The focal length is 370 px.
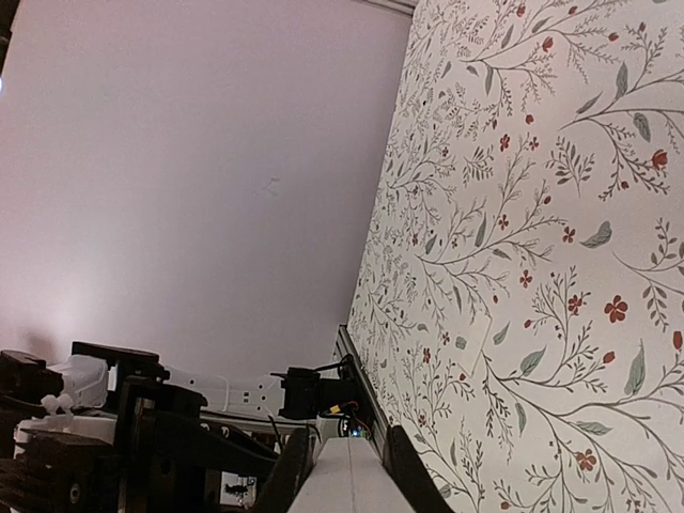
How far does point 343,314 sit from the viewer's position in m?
0.801

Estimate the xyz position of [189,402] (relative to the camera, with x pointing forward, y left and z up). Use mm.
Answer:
(186, 89, -85)

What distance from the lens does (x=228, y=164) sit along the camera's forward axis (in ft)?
2.259

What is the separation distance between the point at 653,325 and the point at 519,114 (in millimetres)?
222

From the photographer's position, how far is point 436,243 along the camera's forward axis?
42.9 centimetres

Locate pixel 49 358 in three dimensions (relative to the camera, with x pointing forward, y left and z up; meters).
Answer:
(0.688, 0.742, -0.262)

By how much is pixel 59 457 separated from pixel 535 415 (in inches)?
10.84

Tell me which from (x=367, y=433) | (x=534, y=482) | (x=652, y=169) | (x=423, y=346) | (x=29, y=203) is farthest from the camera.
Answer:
(x=29, y=203)

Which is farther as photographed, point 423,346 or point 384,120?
point 384,120

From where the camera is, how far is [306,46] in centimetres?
66.3

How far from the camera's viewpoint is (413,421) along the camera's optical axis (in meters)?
0.406

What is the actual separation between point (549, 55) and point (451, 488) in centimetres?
41.2

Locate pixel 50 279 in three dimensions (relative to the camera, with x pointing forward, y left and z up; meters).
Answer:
(0.656, 0.679, -0.057)

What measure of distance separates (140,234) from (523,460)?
75.1cm

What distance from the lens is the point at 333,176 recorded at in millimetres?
732

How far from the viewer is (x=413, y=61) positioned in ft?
1.955

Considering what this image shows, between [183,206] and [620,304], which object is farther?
[183,206]

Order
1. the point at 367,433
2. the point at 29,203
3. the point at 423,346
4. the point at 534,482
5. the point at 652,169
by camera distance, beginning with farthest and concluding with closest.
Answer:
the point at 29,203, the point at 367,433, the point at 423,346, the point at 534,482, the point at 652,169

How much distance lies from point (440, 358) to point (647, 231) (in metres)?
0.260

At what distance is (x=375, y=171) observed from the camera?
74.4 centimetres

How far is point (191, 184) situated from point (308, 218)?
0.250 metres

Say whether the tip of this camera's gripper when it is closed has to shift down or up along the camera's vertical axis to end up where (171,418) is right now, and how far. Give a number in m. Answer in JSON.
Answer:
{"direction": "down", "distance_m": 0.021}

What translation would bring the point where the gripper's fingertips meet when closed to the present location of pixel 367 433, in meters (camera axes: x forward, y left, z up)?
(0.423, -0.035, -0.222)

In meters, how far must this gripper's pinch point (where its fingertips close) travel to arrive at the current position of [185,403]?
0.132

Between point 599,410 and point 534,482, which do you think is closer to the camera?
point 599,410

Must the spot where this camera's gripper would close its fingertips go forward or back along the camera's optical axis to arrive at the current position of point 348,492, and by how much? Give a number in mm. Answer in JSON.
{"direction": "back", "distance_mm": 30}

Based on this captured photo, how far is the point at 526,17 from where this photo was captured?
280mm
